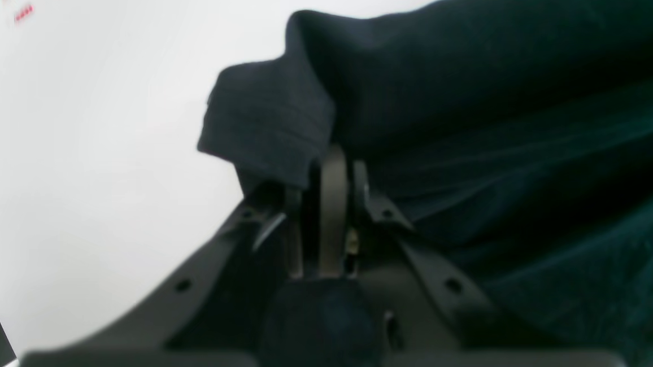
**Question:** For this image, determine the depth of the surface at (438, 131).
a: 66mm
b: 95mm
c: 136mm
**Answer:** c

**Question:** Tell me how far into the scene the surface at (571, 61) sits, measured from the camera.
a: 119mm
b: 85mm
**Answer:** a

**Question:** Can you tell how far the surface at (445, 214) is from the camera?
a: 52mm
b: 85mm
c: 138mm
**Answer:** c

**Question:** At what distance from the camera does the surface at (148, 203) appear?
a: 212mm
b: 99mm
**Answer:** a

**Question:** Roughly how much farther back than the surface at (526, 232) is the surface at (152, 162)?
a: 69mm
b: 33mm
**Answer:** a

